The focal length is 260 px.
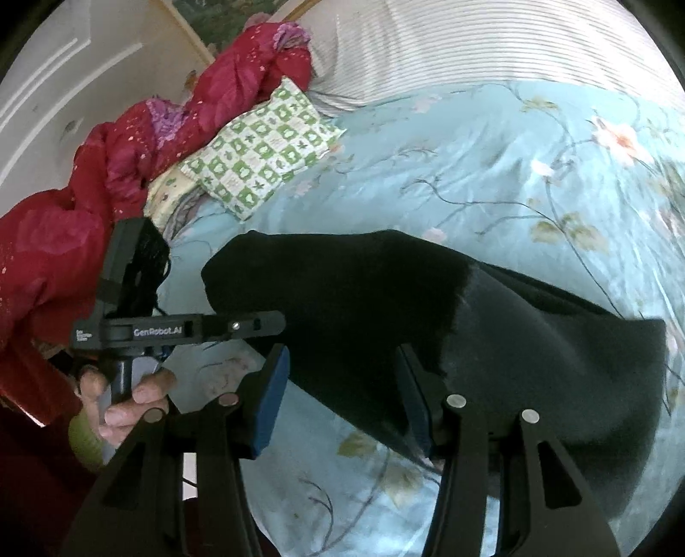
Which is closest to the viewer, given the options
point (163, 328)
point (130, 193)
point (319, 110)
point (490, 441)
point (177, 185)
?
point (490, 441)

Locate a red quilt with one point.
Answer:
(129, 142)

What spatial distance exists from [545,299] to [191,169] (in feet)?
2.166

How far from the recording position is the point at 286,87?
1.710ft

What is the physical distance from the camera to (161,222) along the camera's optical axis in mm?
501

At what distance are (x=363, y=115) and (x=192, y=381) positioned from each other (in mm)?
663

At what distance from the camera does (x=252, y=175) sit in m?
0.534

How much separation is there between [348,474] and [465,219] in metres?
0.254

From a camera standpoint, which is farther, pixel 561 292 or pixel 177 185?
pixel 177 185

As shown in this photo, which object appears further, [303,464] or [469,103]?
[469,103]

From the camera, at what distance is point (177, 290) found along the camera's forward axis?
43.9cm

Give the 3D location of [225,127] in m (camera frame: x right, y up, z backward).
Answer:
(-0.275, 0.379, -0.513)

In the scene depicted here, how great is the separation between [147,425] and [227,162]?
0.585 meters

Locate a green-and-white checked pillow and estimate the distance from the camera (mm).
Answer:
[261, 150], 534 mm

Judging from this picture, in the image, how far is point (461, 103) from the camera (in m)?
0.357

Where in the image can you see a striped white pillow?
[471, 43]

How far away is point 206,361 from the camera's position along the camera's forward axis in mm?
304

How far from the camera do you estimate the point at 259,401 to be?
8.0 centimetres

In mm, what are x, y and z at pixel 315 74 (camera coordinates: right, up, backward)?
(-68, 580, -558)

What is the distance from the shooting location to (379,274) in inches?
7.89
